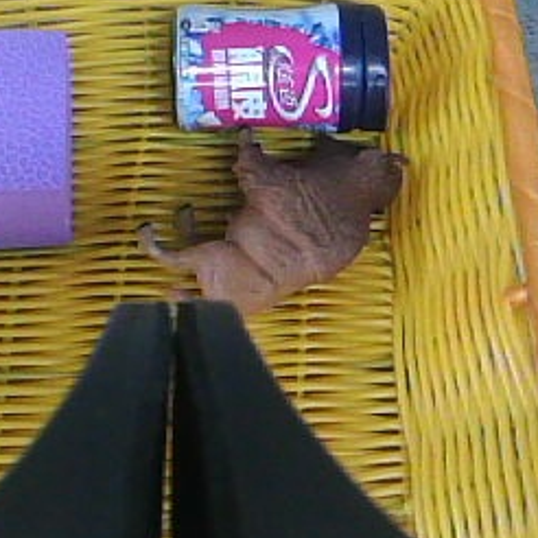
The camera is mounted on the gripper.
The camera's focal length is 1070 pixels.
Query: Estimate how far from the lens the brown toy animal at (298, 230) is. Give it in centimeters. Roughly is fine.
Result: 37 centimetres
Query: Can the hand, opened 9 centimetres, get around the small jar? (Y/N)
Result: Y
Query: How much does the small jar measure along its longest side (centimeters)? Roughly is fine.
Result: 8 centimetres
Query: Give the 3D distance separating the yellow basket at (434, 361) and the small jar at (307, 66). Give it in centimeters. Roughly is fine.
Result: 11 centimetres
